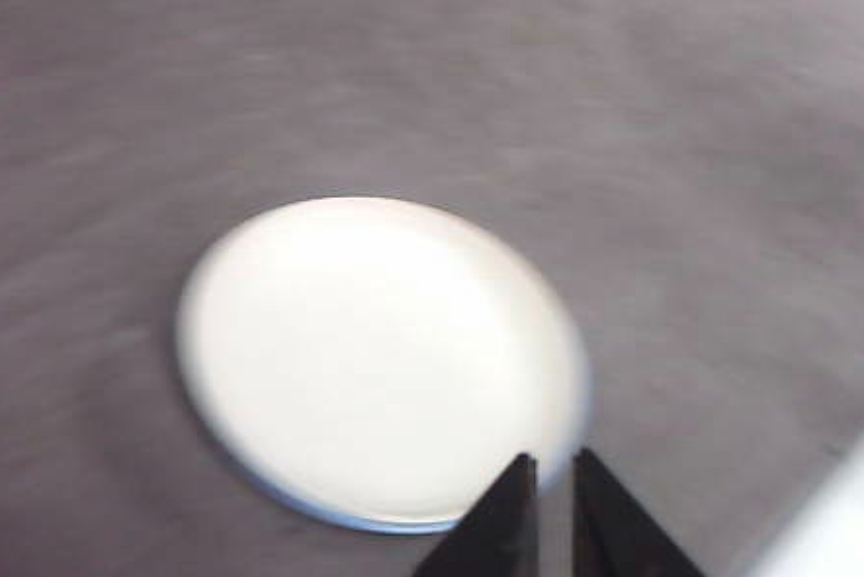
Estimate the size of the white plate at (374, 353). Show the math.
Actual size ≈ 22.2 cm
Edge pixels: (180, 364), (585, 364)
Size in pixels = 585 - 180 = 405 px
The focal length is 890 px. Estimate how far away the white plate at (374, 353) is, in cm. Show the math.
Distance = focal length × actual size / size in pixels = 890 × 22.2 / 405 = 48.8 cm
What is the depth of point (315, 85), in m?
0.631
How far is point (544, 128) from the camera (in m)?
0.673
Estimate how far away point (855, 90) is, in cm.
84.6
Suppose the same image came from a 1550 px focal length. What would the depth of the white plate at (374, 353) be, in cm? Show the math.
Distance = focal length × actual size / size in pixels = 1550 × 22.2 / 405 = 85.0 cm
